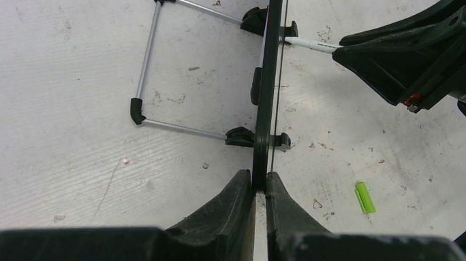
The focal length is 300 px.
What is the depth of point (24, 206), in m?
0.247
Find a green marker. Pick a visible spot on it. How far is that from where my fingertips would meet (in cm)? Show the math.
Where the fingertips would meet: pixel (259, 177), depth ≈ 14.9 cm
Green marker: pixel (362, 194), depth ≈ 38.0 cm
Ahead = object depth − fingertip depth = 38.0 − 14.9 = 23.1 cm
Right of the fingertips ≈ 12.4 cm
Down from the fingertips ≈ 4.8 cm
Straight-line distance = √(ahead² + right² + down²) = √(23.1² + 12.4² + 4.8²) = 26.7 cm
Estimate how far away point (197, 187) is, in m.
0.306
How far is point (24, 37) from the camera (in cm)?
26.9
